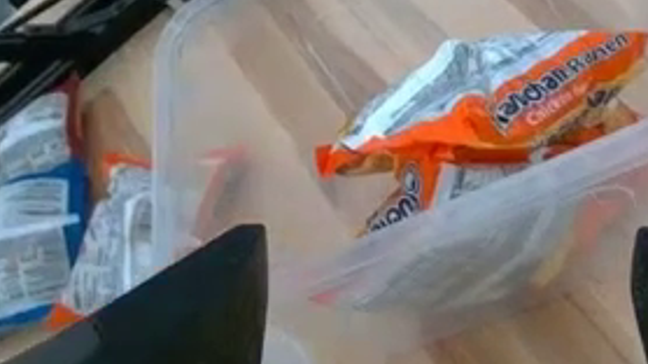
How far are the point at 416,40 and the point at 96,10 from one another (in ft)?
1.16

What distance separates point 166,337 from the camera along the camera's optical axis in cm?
7.3

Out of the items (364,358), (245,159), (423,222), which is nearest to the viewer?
(423,222)

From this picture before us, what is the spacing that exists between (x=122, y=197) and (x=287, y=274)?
0.898ft

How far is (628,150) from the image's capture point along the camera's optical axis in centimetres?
24.3

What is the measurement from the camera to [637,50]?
1.105ft

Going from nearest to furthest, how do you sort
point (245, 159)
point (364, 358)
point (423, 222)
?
point (423, 222)
point (364, 358)
point (245, 159)

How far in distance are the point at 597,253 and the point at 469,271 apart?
7.7 centimetres

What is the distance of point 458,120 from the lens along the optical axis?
29.3 cm

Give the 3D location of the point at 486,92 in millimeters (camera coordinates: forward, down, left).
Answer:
(313, -38, -69)

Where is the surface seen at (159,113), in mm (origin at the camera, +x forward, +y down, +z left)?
(384, -35, 81)

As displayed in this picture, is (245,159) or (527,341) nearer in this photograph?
(527,341)

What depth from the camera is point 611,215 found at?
13.23 inches

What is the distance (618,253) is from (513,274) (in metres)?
0.06

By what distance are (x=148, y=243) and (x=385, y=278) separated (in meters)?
0.25

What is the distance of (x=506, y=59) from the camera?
327 millimetres

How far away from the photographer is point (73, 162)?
0.62m

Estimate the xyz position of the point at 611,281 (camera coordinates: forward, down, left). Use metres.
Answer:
(0.376, 0.050, -0.146)

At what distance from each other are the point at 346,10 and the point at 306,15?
3.7 centimetres

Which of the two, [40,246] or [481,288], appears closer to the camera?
[481,288]

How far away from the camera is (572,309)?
381 millimetres

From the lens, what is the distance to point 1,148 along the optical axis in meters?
0.65

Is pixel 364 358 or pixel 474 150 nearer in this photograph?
pixel 474 150
